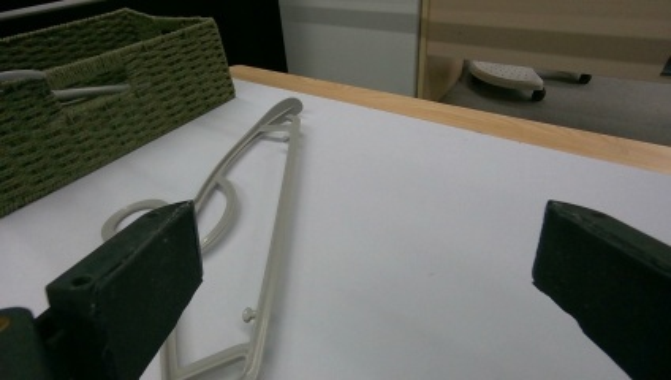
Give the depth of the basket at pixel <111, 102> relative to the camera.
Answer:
Relative to the camera, the basket at pixel <111, 102> sits at a depth of 41.7 cm.
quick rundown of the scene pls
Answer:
A grey plastic hanger lies on a white tabletop with a wooden edge, next to a green woven basket. Two dark gripper fingers come in from the left and right sides. Part of a chair base is visible on the floor in the background.
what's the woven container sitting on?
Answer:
It is sitting on the white tabletop.
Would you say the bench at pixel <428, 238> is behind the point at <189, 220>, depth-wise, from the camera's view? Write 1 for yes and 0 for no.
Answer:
1
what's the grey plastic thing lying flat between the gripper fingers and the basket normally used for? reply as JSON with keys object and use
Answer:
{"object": "hanger", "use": "hanging clothes"}
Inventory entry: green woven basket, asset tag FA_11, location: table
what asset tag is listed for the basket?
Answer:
The basket's asset tag is FA_11.
